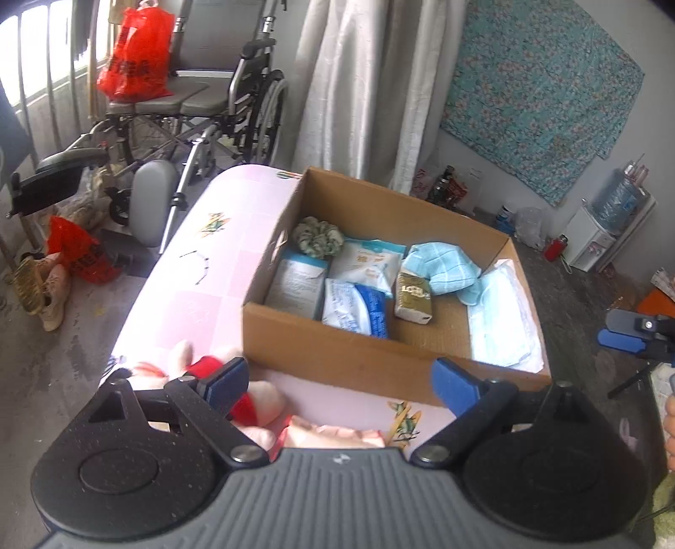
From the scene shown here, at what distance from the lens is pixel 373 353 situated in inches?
11.80

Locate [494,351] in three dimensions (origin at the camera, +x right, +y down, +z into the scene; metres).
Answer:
(0.236, 0.098, 0.430)

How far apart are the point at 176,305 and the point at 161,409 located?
0.35 meters

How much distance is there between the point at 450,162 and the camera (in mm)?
1538

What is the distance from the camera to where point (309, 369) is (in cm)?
34.2

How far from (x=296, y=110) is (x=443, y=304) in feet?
3.18

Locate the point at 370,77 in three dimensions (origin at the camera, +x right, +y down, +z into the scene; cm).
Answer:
(8.4, -54.6, 69.3)

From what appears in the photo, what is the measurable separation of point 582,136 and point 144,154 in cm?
226.8

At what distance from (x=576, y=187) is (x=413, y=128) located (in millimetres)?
1453

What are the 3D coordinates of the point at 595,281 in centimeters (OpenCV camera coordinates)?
(185.0, -3.2, 170.9)

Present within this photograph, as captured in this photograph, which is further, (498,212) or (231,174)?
(498,212)

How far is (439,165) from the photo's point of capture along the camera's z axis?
1.56 metres

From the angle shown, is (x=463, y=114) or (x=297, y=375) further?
(x=463, y=114)

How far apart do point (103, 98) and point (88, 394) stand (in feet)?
4.29

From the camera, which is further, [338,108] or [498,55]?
[498,55]

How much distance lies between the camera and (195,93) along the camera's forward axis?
0.80 metres

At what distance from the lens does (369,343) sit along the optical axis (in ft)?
0.96

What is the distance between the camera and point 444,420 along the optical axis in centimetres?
37.8

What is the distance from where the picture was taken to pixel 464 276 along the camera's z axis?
0.48 meters

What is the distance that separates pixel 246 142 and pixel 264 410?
978 mm

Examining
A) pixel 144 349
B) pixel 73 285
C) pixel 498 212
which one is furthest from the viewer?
pixel 498 212

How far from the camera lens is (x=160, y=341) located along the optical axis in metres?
0.35

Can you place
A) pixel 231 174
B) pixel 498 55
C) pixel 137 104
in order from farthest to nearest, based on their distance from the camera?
pixel 498 55, pixel 137 104, pixel 231 174
